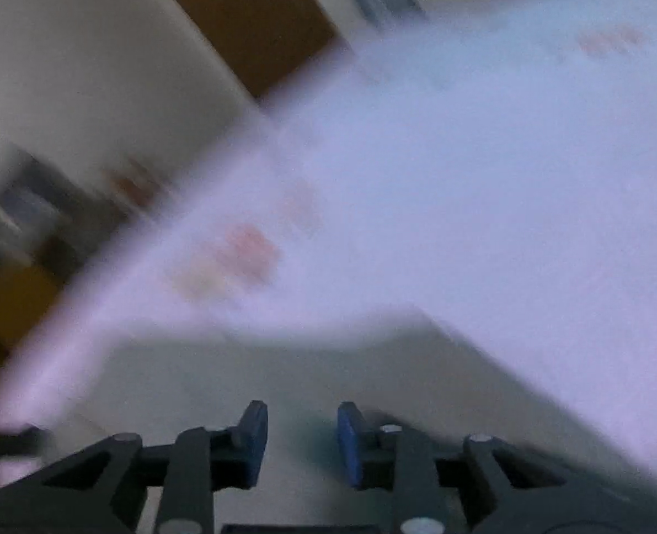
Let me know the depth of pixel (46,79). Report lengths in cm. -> 160.5 cm
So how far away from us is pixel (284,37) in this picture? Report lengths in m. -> 1.862 m
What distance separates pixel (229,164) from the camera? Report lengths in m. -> 0.706 m
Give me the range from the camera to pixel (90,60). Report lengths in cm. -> 175.8 cm
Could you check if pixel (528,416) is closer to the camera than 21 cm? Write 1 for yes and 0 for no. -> 1
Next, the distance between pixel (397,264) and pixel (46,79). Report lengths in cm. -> 223.7 cm
